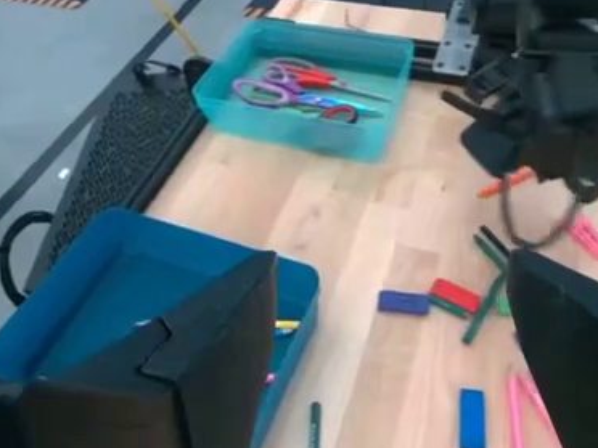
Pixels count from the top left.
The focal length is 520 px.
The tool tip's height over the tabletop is 15.1 inches.
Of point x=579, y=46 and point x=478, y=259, point x=579, y=46 is higher.
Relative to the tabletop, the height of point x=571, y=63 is 9.7 inches.
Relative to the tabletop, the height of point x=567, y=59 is 9.8 inches.
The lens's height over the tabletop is 18.9 inches.
